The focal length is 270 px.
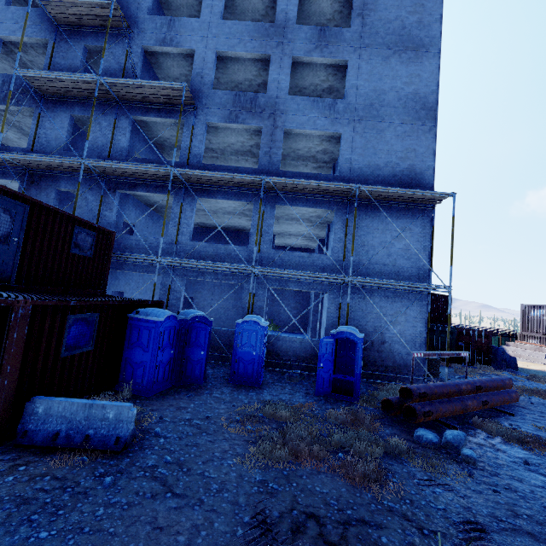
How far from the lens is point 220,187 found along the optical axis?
1328 cm

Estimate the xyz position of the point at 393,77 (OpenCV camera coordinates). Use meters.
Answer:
(6.12, -9.93, 13.85)

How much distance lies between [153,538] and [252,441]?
279cm

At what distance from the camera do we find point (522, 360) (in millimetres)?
22609

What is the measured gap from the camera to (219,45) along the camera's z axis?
14336mm

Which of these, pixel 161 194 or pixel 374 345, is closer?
pixel 374 345

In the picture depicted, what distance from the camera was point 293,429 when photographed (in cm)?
644

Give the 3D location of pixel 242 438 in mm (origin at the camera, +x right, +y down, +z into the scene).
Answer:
(-670, 3671, 6039)

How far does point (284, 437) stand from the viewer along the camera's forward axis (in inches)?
247

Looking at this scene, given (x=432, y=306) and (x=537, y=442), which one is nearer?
(x=537, y=442)

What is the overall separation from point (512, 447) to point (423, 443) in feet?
8.57

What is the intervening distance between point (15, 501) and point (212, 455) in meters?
2.85

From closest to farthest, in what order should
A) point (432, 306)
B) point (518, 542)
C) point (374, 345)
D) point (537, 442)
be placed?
point (518, 542), point (537, 442), point (374, 345), point (432, 306)

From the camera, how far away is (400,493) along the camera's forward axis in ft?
15.8

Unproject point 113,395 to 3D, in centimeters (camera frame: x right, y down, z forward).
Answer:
(-447, 342, 763)

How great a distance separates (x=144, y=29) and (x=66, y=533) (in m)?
20.2

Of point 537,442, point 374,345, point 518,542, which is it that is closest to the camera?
point 518,542

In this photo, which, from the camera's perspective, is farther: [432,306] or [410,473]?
[432,306]

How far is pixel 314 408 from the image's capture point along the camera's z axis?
829cm

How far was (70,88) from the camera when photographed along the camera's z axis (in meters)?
13.4

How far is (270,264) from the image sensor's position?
1286 cm

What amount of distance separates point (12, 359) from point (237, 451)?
452 cm

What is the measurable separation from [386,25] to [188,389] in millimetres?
19464
